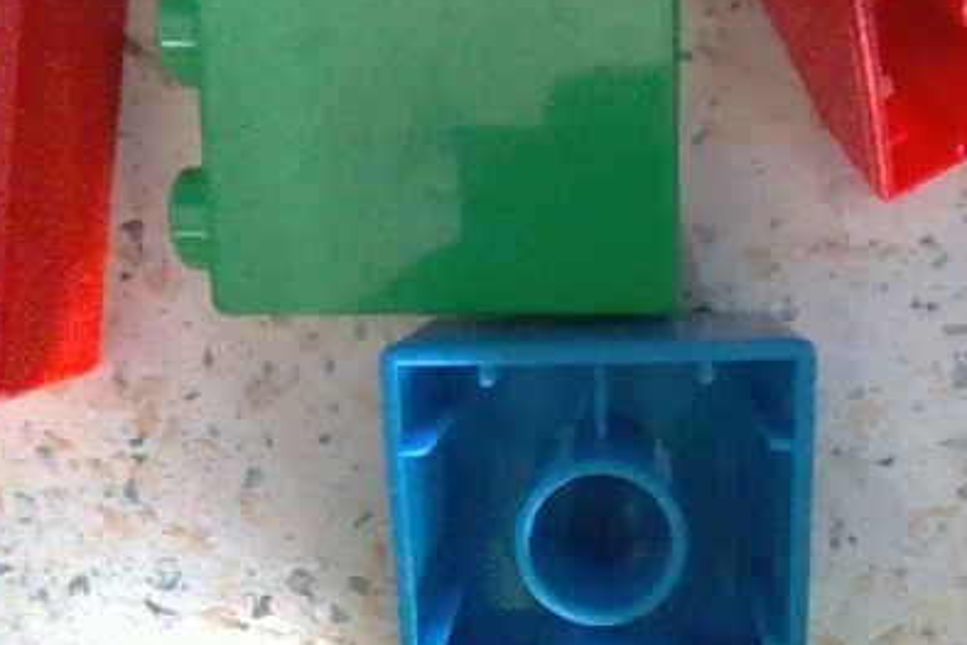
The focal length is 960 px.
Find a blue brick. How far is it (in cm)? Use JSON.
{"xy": [575, 432], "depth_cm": 7.9}
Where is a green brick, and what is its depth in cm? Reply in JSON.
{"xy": [438, 89], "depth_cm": 7.5}
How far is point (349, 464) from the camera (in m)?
0.096
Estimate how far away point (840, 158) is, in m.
0.090
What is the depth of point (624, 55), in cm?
7.4
